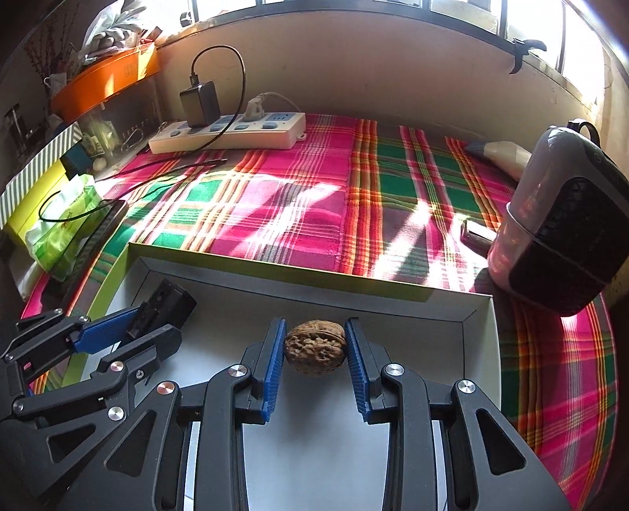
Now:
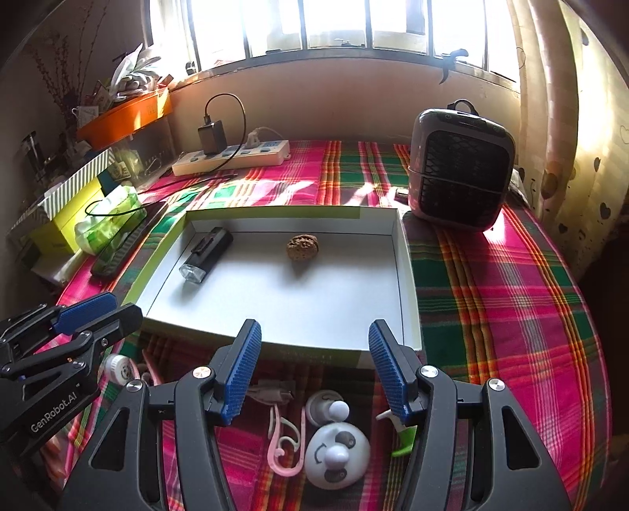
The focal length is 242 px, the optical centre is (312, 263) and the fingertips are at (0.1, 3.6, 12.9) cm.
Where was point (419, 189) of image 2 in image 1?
[518, 253]
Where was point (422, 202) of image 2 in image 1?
[514, 271]
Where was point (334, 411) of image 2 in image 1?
out of view
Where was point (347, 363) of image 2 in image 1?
out of view
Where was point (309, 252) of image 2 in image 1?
[331, 366]
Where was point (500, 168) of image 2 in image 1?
[619, 248]
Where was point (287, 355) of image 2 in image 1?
out of view
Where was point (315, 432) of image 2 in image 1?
out of view
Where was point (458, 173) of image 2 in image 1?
[572, 243]
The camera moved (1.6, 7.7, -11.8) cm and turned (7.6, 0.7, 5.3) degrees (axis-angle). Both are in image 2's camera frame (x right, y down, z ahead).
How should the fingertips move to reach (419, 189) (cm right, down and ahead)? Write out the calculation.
Same point in image 1: (518, 253)
Lens distortion: too large to triangulate
Depth ≈ 23.4 cm
Right of the camera ≈ 11.4 cm
Down from the camera ≈ -8.0 cm
Offset = (right, down, depth) - fingertips = (11.4, -8.0, 23.4) - (0.1, 3.6, 12.9) = (11.3, -11.6, 10.5) cm
Between the fingers? no
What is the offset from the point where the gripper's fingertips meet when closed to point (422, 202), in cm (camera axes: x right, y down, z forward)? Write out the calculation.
Same point in image 1: (514, 271)
Lens distortion: too large to triangulate
Depth ≈ 24.2 cm
Right of the camera ≈ 12.0 cm
Down from the camera ≈ -6.8 cm
Offset = (right, down, depth) - fingertips = (12.0, -6.8, 24.2) - (0.1, 3.6, 12.9) = (11.9, -10.4, 11.3) cm
Between the fingers? no
